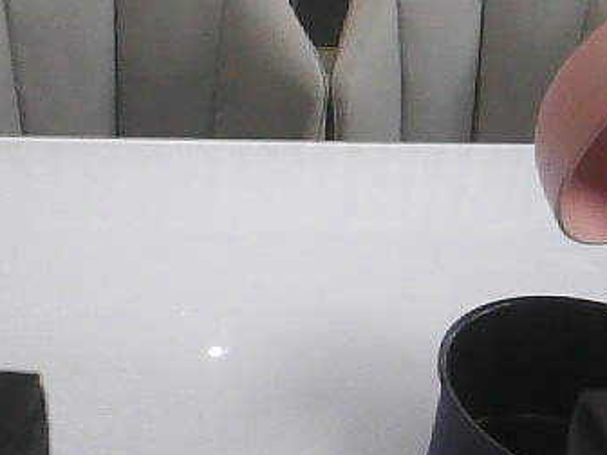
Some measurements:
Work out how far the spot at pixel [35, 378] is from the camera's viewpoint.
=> 107 millimetres.
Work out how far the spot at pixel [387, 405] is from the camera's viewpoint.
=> 555 millimetres.
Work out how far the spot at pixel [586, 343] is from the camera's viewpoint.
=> 523 millimetres.
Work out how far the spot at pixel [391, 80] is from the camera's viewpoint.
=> 1153 millimetres.
